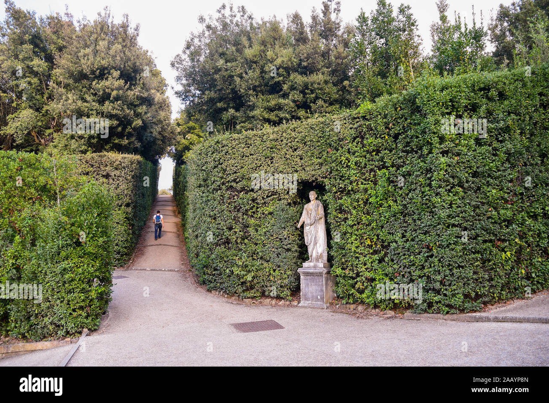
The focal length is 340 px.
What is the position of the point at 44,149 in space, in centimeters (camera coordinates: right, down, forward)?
(-1523, -346, 2261)

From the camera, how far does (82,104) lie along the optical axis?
20.5 m

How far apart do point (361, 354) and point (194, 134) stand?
1218 inches

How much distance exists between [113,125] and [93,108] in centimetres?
146

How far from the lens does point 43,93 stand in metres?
24.1

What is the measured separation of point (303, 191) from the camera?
1106 cm

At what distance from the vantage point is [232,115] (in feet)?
78.1

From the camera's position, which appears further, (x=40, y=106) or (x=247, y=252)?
(x=40, y=106)

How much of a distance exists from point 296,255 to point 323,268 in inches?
45.1

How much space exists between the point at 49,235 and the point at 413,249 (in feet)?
26.9

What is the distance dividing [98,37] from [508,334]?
85.8 feet

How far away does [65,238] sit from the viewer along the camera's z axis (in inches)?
297

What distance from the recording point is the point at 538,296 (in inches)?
311

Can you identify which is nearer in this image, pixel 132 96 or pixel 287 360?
pixel 287 360

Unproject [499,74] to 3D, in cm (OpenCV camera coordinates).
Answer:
(518, -293, 786)

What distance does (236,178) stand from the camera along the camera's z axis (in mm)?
11569

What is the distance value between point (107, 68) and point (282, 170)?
684 inches

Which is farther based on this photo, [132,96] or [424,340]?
[132,96]

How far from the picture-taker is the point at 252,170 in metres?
11.2

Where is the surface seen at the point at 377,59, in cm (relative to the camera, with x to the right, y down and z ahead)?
(597, -824, 1973)

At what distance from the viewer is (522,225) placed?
7811 mm
